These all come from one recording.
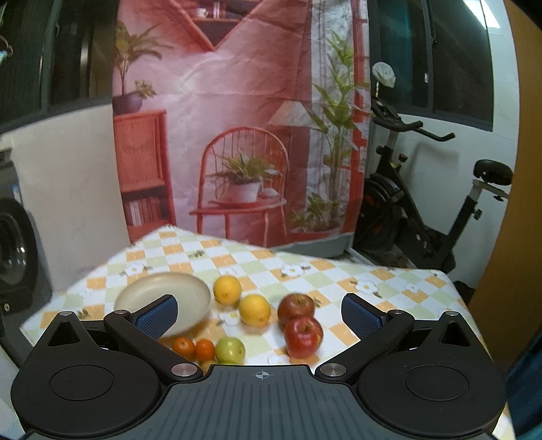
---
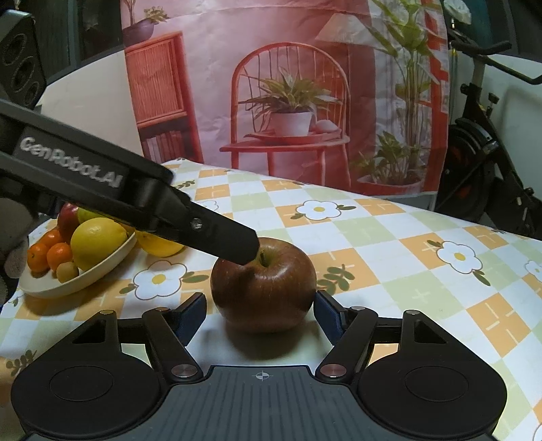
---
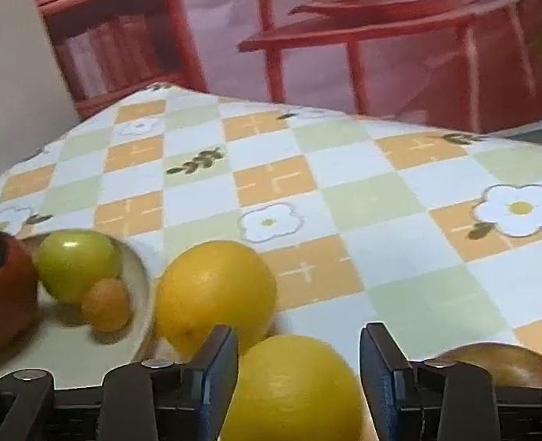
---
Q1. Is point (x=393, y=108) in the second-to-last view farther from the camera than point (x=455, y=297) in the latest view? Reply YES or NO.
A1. YES

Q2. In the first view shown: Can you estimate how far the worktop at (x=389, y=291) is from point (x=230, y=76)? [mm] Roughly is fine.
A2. 943

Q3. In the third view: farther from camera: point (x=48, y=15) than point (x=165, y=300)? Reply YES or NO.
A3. YES

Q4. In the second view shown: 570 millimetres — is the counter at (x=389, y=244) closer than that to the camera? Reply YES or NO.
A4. YES

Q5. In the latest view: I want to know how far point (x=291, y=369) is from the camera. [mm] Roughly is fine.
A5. 199

